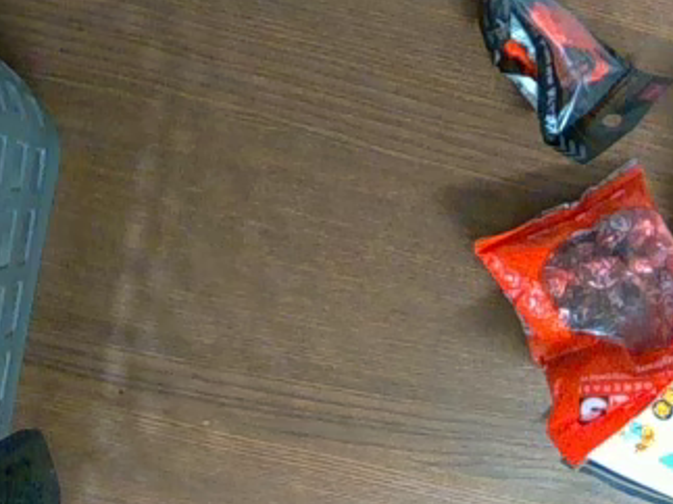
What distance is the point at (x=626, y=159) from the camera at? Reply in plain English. It's roughly 15.2 in from the lens.
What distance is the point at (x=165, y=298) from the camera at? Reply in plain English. It's roughly 15.9 in from the lens.
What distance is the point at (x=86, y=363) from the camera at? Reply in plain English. It's roughly 16.0 in from the lens.
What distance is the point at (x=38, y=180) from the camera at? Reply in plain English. It's roughly 14.6 in from the lens.
